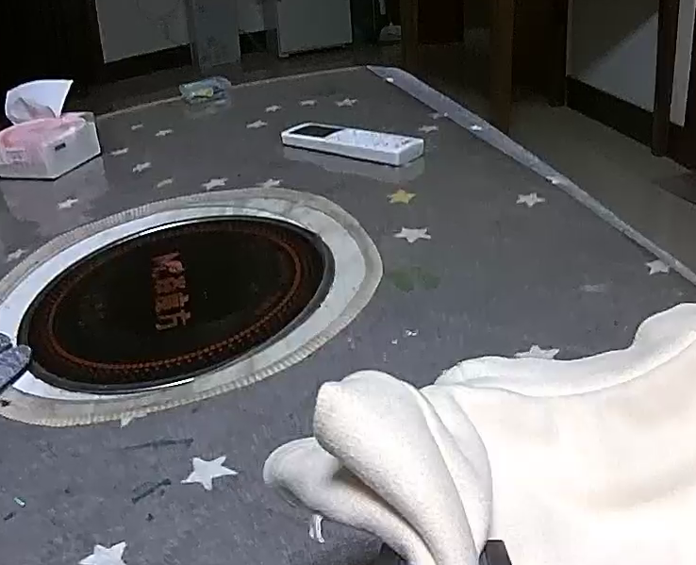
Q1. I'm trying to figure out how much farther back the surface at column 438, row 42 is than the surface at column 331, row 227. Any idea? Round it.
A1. Roughly 365 centimetres

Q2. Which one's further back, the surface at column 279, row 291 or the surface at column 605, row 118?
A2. The surface at column 605, row 118

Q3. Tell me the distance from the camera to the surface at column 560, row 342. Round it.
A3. Roughly 39 centimetres

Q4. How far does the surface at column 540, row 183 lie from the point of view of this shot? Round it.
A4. Roughly 59 centimetres

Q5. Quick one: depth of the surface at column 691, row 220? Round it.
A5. Roughly 200 centimetres

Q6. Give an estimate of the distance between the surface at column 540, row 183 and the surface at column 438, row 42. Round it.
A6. Roughly 389 centimetres

